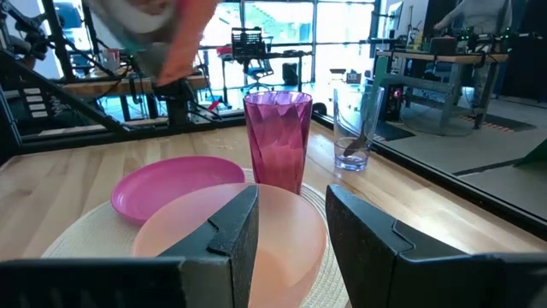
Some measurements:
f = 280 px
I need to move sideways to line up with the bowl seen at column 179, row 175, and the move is 171 mm to the left.
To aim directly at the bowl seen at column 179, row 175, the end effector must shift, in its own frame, down.
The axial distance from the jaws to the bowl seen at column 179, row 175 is 342 mm.
